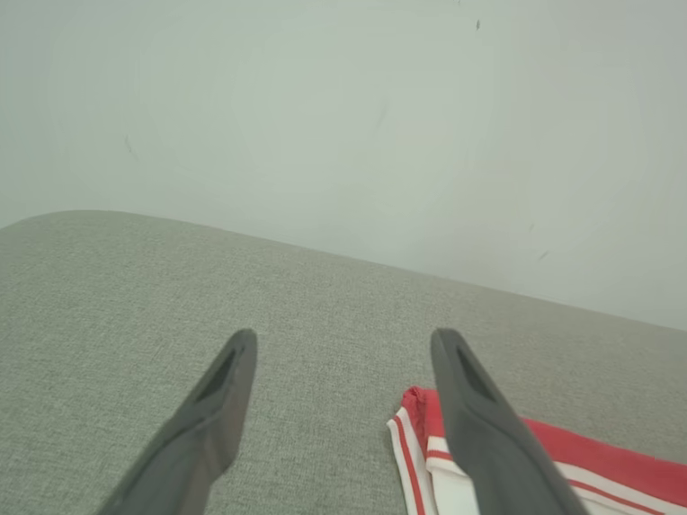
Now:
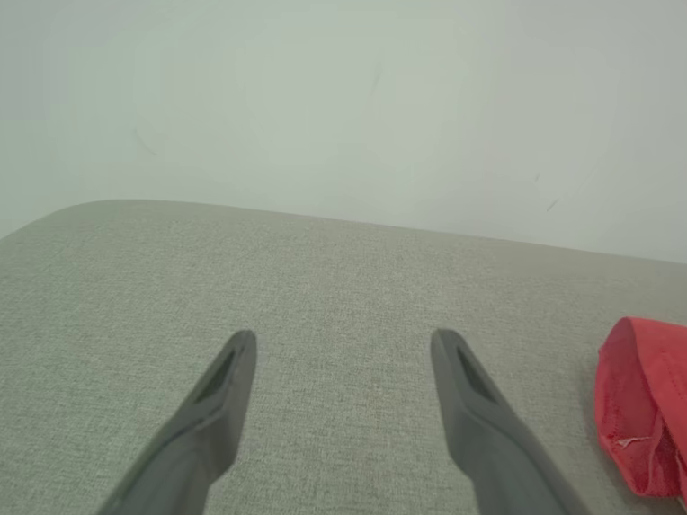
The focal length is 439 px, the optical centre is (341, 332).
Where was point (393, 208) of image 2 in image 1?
[383, 237]
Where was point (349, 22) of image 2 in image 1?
[355, 47]
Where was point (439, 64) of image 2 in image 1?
[441, 99]
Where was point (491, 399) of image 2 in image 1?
on the gripper
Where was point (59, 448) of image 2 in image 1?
[13, 499]
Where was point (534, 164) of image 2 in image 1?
[526, 206]
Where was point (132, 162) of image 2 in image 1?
[117, 165]
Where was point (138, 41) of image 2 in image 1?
[135, 43]
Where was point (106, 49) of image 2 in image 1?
[100, 48]
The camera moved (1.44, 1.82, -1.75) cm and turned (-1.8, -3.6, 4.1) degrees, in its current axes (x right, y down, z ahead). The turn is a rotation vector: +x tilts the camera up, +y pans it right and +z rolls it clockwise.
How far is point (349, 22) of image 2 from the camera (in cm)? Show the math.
Same point in image 1: (355, 47)
Lens distortion: too large to triangulate
Estimated depth ≈ 52.3 cm
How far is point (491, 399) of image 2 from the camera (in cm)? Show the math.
Same point in image 1: it moves with the camera, so can't triangulate
Estimated depth ≈ 8.5 cm
